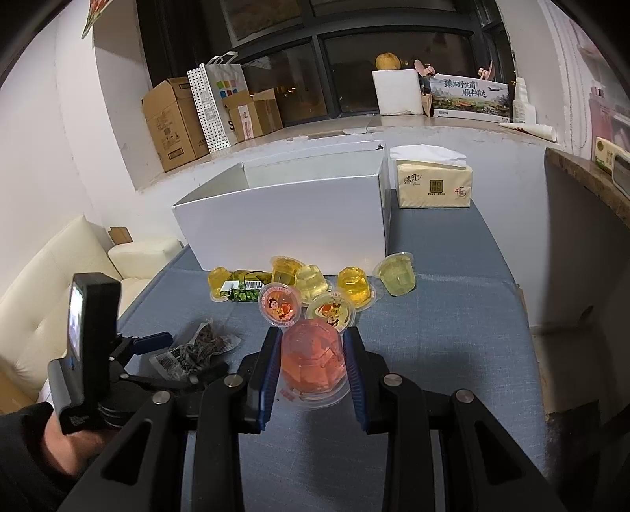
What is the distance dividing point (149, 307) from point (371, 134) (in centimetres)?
55.7

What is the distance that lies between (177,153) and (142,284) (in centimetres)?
60.7

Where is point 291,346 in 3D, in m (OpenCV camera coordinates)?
(-0.009, 0.037, 0.116)

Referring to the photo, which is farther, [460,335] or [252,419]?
[460,335]

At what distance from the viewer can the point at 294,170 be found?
423mm

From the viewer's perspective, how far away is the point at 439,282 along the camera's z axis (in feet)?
0.804

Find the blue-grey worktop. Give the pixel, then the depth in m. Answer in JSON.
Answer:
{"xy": [453, 335], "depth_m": 0.191}

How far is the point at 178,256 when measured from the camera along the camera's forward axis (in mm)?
439

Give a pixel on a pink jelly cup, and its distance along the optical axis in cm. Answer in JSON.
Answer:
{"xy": [313, 360], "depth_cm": 10.9}

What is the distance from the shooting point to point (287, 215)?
0.252m

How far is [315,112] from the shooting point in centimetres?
93.7

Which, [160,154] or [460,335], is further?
[160,154]

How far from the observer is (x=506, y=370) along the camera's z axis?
5.69 inches

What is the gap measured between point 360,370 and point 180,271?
397 mm

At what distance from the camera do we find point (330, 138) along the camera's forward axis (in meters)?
0.497

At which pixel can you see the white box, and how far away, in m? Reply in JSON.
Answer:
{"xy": [284, 221], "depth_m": 0.258}

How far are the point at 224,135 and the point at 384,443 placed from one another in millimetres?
1027

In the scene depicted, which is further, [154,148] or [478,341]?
[154,148]

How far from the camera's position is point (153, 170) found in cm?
84.4

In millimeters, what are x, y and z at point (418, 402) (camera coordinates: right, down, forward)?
(33, 40, 62)
